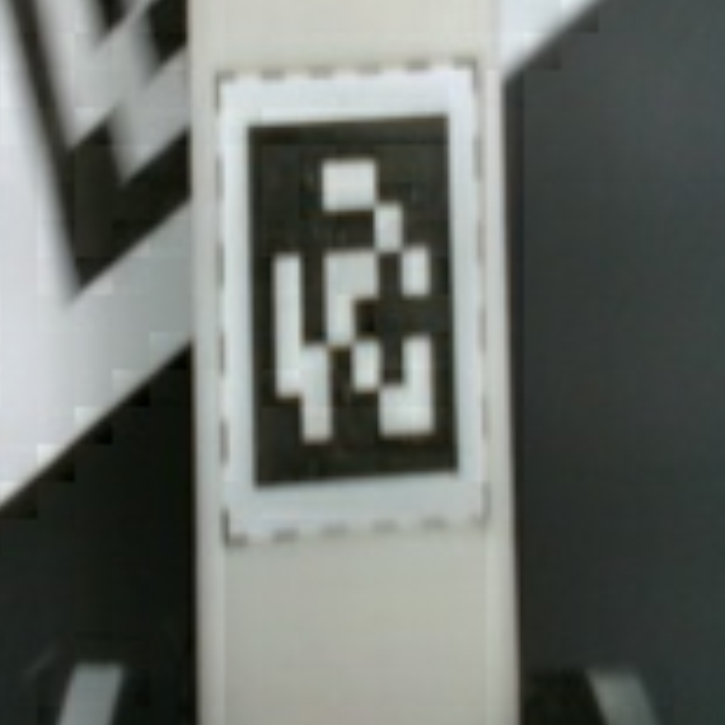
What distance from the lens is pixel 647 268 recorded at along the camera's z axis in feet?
0.380

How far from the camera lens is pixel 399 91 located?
0.238 feet

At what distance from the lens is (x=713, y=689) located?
116 mm

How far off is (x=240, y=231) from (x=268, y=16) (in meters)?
0.012

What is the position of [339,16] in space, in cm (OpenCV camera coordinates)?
(-0.2, -1.9, 7.2)

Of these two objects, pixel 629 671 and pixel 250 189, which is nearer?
pixel 250 189

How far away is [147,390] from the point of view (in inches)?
4.31

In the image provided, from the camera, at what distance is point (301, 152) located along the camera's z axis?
0.072 meters

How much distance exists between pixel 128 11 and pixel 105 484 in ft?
0.133

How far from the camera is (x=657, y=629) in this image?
11.6cm

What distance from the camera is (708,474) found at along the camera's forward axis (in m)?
0.116

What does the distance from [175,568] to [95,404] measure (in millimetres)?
18

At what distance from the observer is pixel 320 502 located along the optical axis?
0.236 ft

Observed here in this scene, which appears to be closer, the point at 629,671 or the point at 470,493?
the point at 470,493

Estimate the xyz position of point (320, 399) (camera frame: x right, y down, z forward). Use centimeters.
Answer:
(-0.4, 0.2, 7.2)

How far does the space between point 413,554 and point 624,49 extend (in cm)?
6.7

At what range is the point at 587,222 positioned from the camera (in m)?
0.115

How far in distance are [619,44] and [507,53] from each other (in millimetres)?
17

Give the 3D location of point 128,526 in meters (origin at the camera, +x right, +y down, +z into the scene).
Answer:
(-0.035, 0.014, 0.109)

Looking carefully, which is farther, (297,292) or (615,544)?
(615,544)
